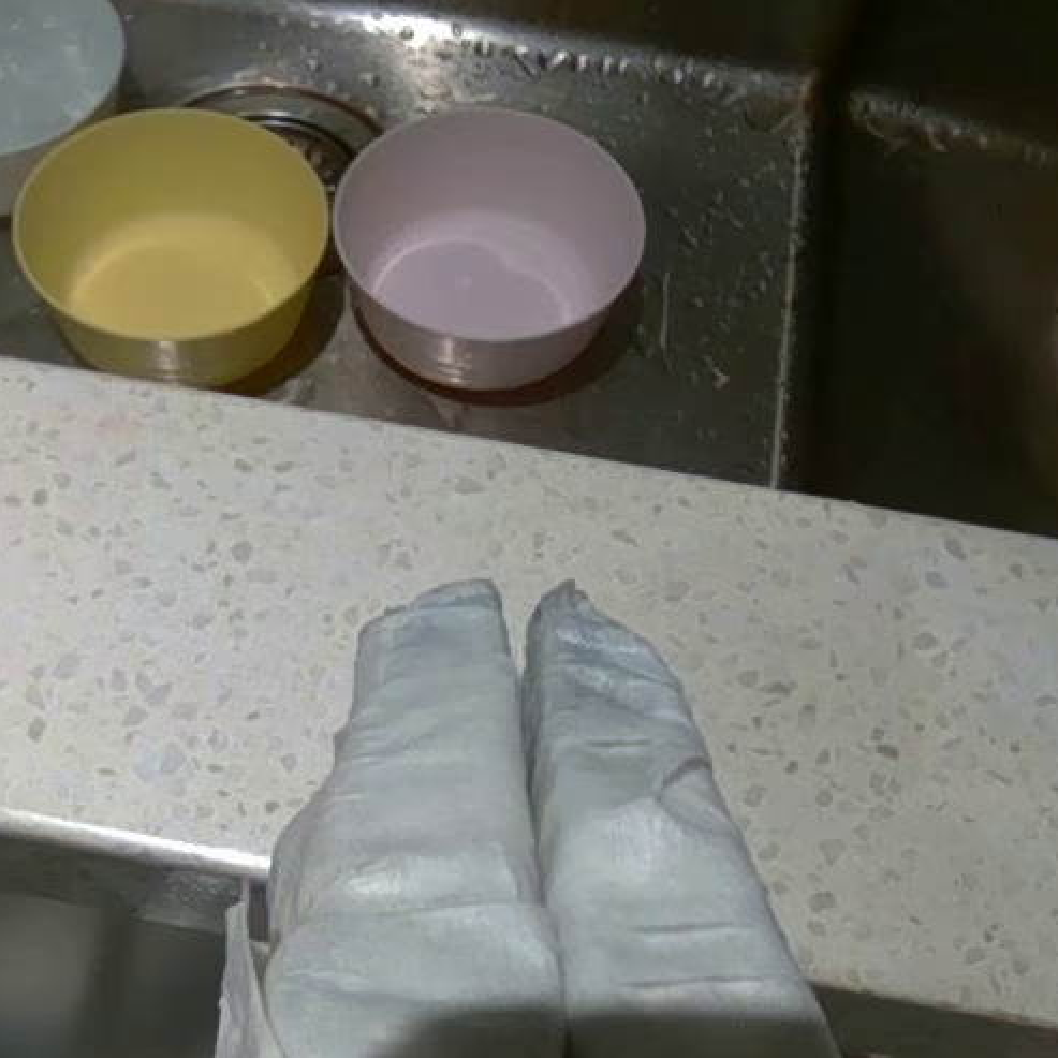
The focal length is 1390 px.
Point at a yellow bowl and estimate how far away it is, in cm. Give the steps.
Pixel: (172, 211)
Opposite edges: (14, 217), (316, 267)
Size in the image = sqrt((316 - 14)^2 + (267 - 217)^2) = 306 px
Real size ≈ 10.9 cm
Depth = focal length * real size / size in the image = 1390 * 10.9 / 306 = 49.5 cm
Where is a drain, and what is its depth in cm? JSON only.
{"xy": [344, 131], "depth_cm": 55.5}
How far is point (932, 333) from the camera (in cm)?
38.9
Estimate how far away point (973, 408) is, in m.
0.340
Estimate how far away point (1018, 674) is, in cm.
23.2
